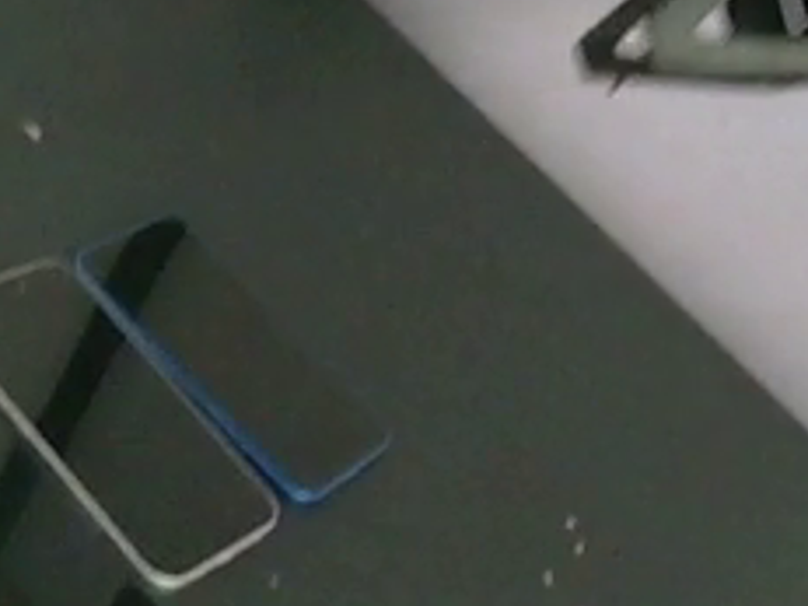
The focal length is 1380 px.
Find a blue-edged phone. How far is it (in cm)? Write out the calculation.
Position in the image: (173, 299)
Opposite edges: (118, 239), (349, 479)
Size in the image = √((349 - 118)² + (479 - 239)²) = 333 px
True size ≈ 14.8 cm
Distance = focal length · true size / size in the image = 1380 · 14.8 / 333 = 61.3 cm
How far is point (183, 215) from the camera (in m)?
0.645
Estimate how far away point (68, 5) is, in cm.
70.9
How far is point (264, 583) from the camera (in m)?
0.528
